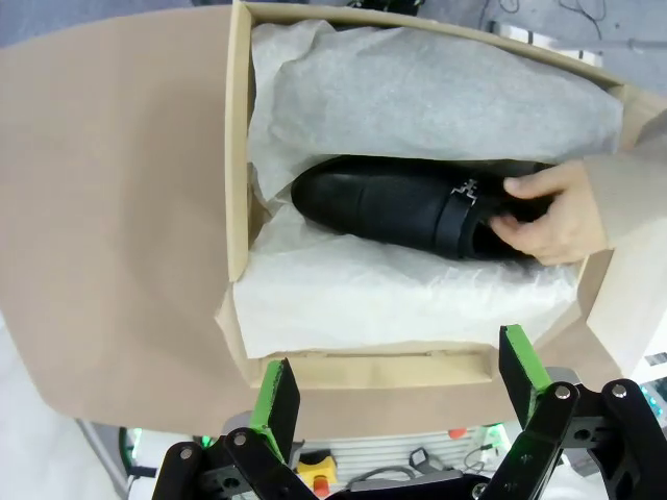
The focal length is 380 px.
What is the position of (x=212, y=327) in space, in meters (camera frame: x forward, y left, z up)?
(0.457, 0.155, -0.091)

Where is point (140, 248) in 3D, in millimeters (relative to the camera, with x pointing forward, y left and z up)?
(400, 225, 9)

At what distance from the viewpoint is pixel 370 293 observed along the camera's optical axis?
0.308m

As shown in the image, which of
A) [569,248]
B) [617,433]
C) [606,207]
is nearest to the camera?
[617,433]

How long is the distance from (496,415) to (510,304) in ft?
1.240

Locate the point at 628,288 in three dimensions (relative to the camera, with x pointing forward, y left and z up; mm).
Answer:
(414, -412, -45)

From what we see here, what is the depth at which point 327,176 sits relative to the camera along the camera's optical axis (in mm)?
313

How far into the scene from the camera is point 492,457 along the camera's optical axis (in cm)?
84.5

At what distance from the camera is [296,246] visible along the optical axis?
32.1 centimetres

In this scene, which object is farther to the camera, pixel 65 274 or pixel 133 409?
pixel 133 409

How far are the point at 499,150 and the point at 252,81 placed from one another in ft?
0.655

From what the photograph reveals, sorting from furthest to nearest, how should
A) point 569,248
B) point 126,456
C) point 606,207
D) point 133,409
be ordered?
point 126,456, point 133,409, point 569,248, point 606,207

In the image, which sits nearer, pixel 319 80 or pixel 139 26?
pixel 319 80

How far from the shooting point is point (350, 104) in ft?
0.867

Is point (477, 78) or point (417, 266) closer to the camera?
point (477, 78)

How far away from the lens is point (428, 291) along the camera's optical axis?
12.21 inches

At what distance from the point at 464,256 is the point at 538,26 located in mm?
1240

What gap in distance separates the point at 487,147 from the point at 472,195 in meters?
0.043

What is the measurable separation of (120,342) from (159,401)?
124 millimetres

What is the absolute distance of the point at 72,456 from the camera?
161.7 cm

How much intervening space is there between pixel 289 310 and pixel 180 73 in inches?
9.96

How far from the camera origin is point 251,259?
0.994 ft

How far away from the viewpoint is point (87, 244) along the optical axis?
1.281ft
